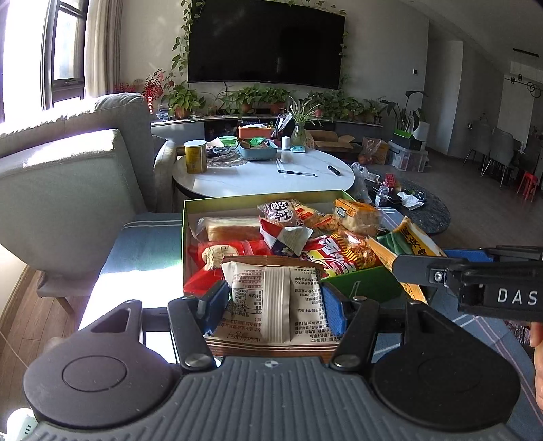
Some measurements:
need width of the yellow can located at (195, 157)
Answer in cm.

8 centimetres

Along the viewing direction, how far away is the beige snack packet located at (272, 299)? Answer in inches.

5 inches

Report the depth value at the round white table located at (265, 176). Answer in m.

0.91 metres

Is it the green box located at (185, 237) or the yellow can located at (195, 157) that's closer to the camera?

the green box

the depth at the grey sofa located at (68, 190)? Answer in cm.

38 centimetres

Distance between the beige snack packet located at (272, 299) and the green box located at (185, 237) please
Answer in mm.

204 millimetres

